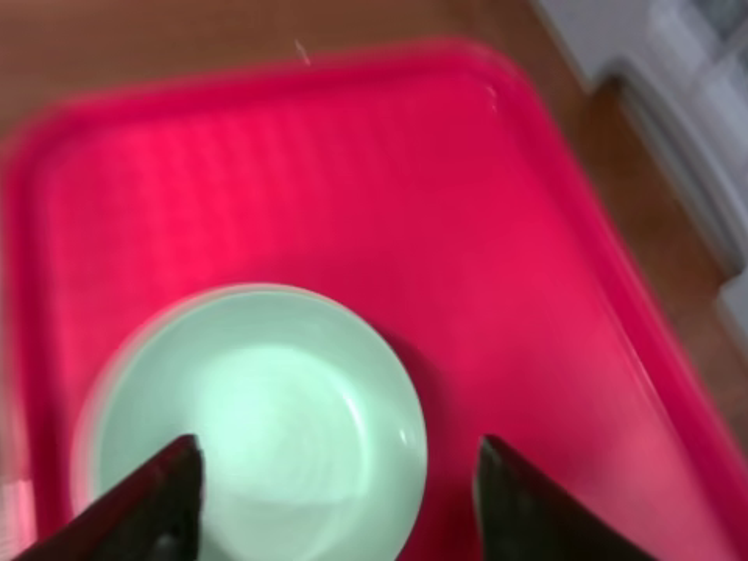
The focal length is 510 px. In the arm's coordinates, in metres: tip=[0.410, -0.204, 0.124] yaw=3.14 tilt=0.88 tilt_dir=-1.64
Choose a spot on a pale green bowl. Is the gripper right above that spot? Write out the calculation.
Pale green bowl: pixel (257, 371)
Going straight down, the gripper lands at: (316, 487)
Error right in the image ≈ -0.028 m
Error up in the image ≈ 0.048 m
Image right, in the arm's axes = (cos(yaw), sin(yaw)) = (cos(3.14), sin(3.14)) = (-1.000, 0.002)
Image up, in the arm's axes = (-sin(yaw), cos(yaw)) = (-0.002, -1.000)
Move = error right × image right + error up × image up = -0.028 × (-1.000, 0.002) + 0.048 × (-0.002, -1.000) = (0.028, -0.048) m
Goal = tip + move = (0.410, -0.204) + (0.028, -0.048) = (0.438, -0.252) m
Distance to move = √(0.028² + (-0.048)²) = 0.056 m
Lined up (within 0.02 m)? 0.056 ≥ 0.02, so no
